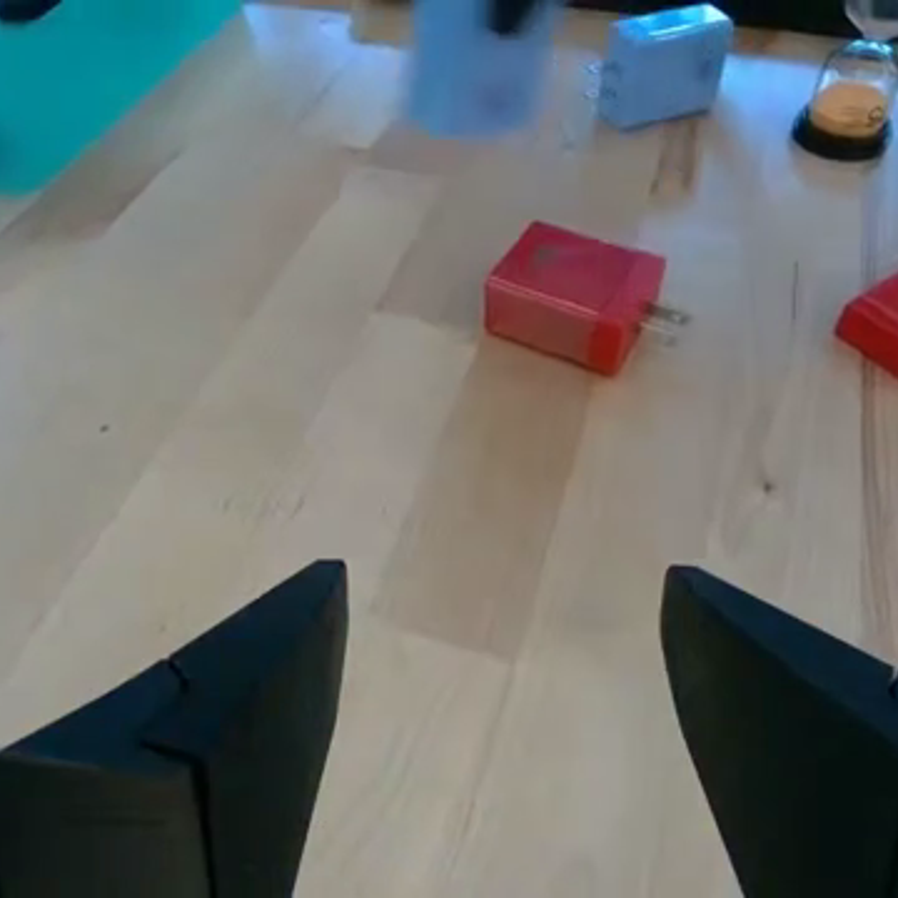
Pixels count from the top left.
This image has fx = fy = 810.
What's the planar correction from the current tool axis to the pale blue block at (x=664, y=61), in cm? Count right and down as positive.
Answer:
(10.4, -10.3)
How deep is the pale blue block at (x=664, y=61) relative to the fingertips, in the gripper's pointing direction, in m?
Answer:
0.336
